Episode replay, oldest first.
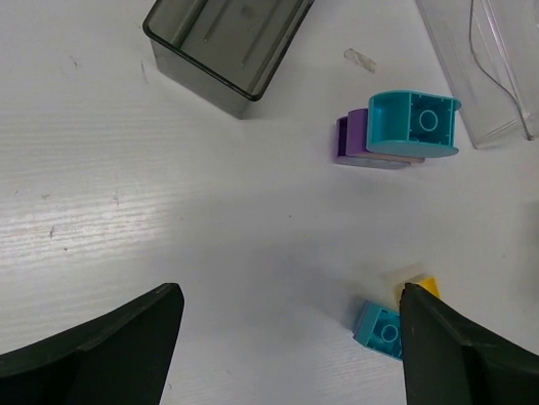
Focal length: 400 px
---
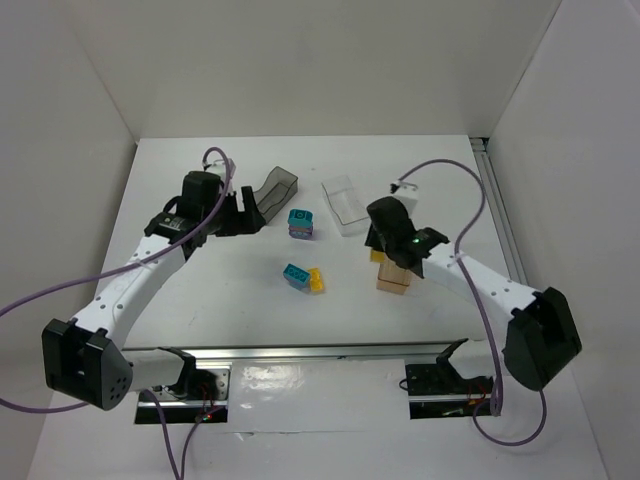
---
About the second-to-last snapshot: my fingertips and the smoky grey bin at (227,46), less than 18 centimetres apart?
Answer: No.
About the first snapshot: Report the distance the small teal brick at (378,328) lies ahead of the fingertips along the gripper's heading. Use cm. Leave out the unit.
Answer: 6.1
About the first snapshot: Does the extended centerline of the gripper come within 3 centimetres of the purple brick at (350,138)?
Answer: No.
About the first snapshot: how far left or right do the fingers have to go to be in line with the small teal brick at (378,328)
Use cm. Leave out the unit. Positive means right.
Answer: 6.7
